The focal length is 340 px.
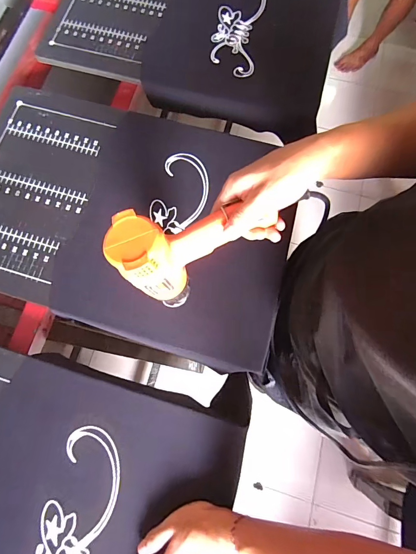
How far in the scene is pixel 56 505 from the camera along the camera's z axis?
1.621ft

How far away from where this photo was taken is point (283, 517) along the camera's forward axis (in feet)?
4.308

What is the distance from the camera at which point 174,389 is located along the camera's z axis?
1087 mm

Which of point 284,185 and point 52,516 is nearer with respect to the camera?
point 284,185

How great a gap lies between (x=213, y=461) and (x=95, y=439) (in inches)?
6.79

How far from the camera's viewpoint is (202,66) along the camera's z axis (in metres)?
0.661

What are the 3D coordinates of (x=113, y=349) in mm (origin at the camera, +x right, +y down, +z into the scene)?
(-222, 158, 783)

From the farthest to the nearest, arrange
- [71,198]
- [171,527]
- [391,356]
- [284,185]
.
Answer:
[71,198] > [171,527] > [284,185] > [391,356]

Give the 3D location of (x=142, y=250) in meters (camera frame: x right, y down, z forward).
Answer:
(-0.067, -0.029, 0.330)

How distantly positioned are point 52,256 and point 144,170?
0.742 feet

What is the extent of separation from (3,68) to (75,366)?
82.4 centimetres

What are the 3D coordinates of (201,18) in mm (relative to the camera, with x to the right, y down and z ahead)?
(-16, -575, 686)

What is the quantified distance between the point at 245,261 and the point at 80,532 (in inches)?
17.78

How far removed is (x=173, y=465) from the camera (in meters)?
0.511

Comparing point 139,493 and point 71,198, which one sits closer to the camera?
point 139,493

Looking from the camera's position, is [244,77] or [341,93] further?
[341,93]

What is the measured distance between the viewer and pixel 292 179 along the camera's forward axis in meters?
0.332

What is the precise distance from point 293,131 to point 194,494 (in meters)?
0.674

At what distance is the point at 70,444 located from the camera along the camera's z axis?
0.509 m

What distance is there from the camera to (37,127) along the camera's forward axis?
0.609 m

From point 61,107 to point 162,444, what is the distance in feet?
2.062

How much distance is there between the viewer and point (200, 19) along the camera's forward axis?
0.685 metres

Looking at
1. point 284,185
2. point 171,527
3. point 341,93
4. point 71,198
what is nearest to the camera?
point 284,185
